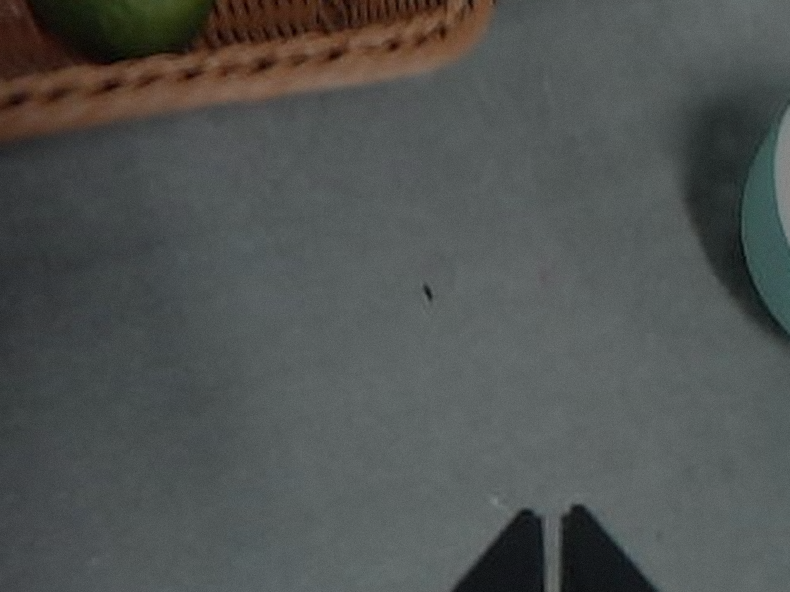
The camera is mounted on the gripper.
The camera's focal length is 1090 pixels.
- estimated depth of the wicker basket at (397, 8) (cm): 34.4
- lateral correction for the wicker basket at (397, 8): left
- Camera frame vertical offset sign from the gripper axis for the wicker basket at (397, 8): up
